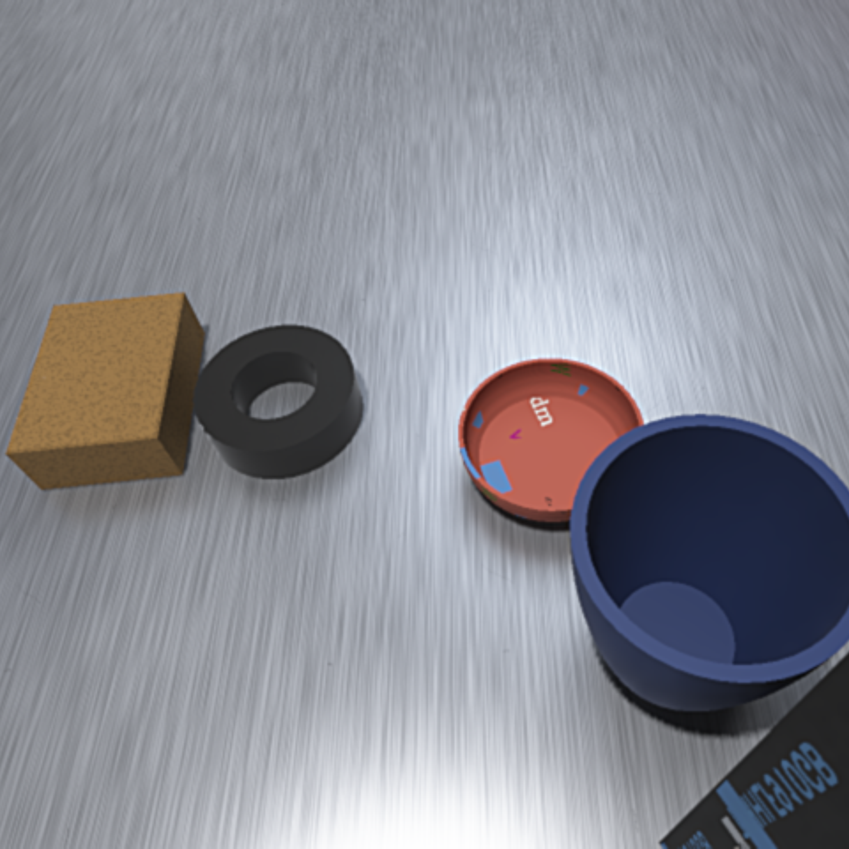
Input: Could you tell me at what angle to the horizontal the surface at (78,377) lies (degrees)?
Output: 0
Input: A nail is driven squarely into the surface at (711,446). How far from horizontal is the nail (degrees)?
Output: 4
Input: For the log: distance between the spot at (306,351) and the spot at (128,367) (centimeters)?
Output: 6.5
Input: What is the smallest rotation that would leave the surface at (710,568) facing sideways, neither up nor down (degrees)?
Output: 16
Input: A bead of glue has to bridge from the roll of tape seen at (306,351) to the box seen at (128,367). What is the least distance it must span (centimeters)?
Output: 0.8
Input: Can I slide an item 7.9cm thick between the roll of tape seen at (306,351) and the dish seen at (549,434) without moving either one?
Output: No.
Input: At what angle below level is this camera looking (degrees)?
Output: 54
